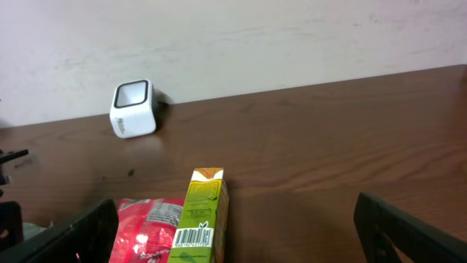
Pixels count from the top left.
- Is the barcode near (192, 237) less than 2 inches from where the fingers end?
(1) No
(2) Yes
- (1) No
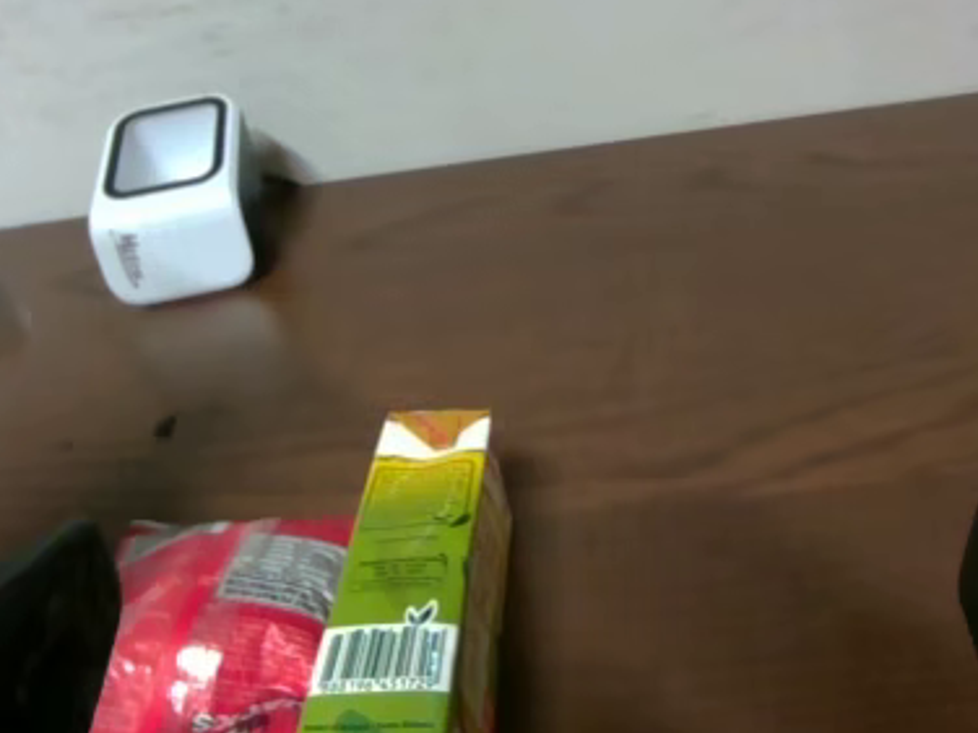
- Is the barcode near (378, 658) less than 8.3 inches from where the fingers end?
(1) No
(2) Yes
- (2) Yes
